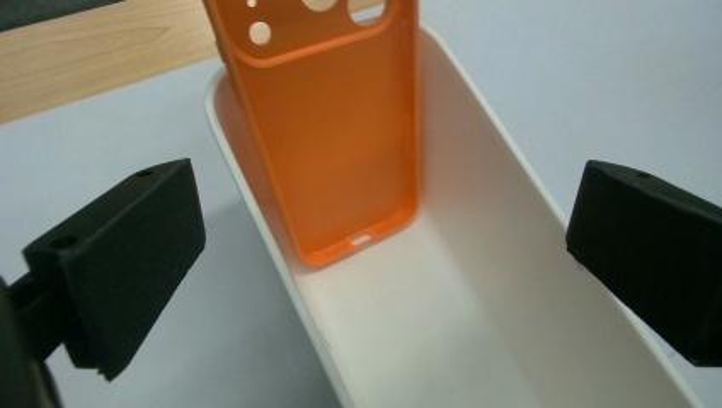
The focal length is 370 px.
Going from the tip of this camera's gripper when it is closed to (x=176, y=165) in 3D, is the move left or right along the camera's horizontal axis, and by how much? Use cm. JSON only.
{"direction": "left", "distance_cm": 4.5}

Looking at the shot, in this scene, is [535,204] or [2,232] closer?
[535,204]

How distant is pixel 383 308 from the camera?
0.650ft

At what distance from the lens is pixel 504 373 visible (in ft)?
0.632

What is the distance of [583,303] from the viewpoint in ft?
0.434

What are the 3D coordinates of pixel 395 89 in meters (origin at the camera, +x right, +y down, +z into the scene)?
(0.015, -0.050, 0.159)

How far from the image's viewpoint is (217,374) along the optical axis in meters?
0.179

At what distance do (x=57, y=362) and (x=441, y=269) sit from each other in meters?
0.197

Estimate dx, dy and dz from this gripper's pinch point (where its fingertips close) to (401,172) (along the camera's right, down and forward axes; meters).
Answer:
(0.016, -0.012, 0.084)

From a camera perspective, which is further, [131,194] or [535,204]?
[535,204]

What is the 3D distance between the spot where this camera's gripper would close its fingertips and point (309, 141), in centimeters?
6.1

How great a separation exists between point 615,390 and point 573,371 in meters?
0.021

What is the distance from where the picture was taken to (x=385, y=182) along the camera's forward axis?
0.191 metres

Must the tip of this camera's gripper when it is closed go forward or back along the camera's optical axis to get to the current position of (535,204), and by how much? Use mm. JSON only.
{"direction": "forward", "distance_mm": 27}

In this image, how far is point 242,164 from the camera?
0.154m

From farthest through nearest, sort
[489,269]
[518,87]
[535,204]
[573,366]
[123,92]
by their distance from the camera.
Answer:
[518,87] → [123,92] → [489,269] → [573,366] → [535,204]

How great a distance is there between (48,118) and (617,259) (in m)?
0.286

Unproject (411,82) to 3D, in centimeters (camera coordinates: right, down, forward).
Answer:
(2.2, -5.3, 16.0)

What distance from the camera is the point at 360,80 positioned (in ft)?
0.495

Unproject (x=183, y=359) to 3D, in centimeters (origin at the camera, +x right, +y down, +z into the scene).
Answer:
(-8.7, 7.6, 18.0)

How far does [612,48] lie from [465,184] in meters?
0.225

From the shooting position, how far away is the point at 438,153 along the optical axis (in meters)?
0.180

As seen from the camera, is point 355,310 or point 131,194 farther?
point 355,310

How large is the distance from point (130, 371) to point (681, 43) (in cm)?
44.9

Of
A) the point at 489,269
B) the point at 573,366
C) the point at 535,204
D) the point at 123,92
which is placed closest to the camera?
the point at 535,204

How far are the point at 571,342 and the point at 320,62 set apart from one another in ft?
0.489

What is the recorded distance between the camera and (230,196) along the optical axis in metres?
0.214
